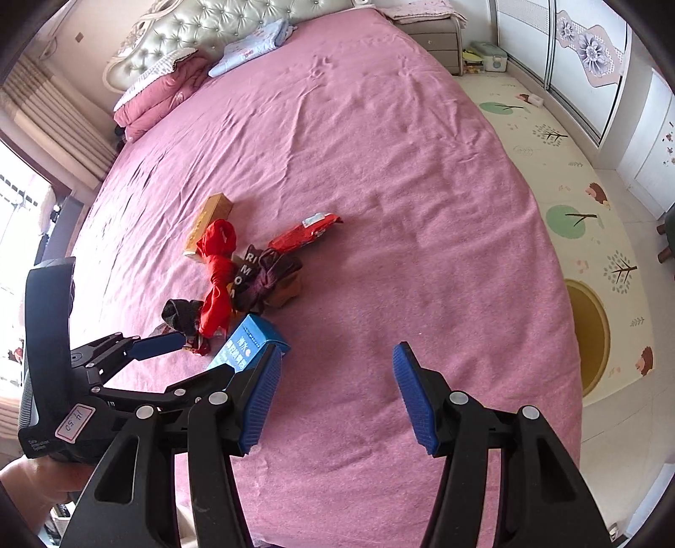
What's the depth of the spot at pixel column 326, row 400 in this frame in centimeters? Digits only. 26.0
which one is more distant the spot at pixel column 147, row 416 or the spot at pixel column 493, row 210 spot at pixel column 493, row 210
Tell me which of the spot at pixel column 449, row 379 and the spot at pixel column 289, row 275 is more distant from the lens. spot at pixel column 289, row 275
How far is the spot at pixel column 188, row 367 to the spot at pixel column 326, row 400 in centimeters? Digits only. 23.4
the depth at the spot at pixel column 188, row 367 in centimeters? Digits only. 34.2
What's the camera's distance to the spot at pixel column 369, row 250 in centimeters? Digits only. 31.2
